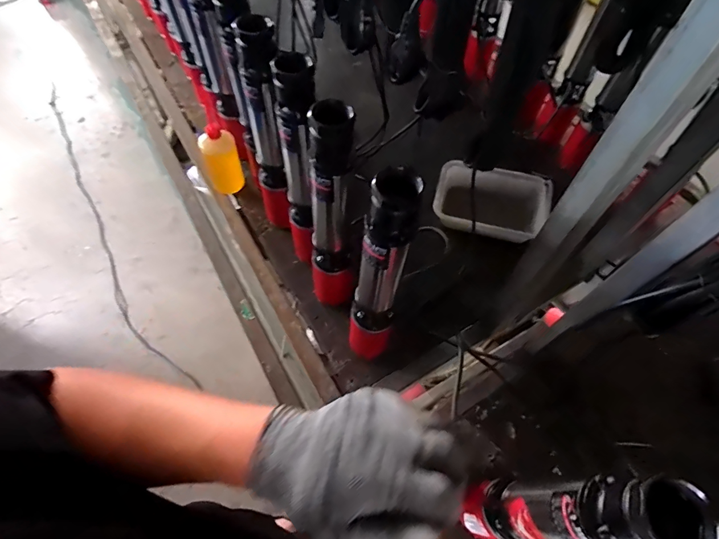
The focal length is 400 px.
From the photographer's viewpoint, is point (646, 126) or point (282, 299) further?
point (282, 299)

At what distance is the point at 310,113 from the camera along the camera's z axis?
477 millimetres

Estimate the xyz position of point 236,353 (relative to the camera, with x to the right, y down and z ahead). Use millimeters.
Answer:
(-496, 339, 1606)

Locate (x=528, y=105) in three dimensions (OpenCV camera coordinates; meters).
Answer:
(0.442, -0.429, 1.037)

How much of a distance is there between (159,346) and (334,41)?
4.153 ft

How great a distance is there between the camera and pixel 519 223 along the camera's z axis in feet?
3.298

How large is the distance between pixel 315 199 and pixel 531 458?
571mm

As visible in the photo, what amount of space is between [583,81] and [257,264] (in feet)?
2.800

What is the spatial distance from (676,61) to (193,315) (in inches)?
65.03

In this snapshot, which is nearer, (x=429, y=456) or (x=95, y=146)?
(x=429, y=456)

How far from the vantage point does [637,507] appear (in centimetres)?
27.4

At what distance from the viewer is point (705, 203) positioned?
0.389 m

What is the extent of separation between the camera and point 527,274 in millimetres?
603

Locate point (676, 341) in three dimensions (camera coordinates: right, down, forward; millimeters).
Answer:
(595, 135, 746)

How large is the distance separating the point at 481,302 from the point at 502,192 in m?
0.313

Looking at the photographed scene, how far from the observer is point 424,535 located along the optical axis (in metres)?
0.251

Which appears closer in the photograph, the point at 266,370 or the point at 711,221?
the point at 711,221

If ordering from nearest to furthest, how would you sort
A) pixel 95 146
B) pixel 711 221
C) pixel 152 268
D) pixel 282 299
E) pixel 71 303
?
pixel 711 221, pixel 282 299, pixel 71 303, pixel 152 268, pixel 95 146

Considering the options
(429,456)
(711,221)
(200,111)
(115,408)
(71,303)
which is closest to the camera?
(429,456)

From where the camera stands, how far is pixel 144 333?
5.195 feet

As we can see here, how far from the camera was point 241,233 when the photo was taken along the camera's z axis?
91.8 cm

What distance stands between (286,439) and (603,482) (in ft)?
0.854

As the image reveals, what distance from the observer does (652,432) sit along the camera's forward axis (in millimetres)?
726
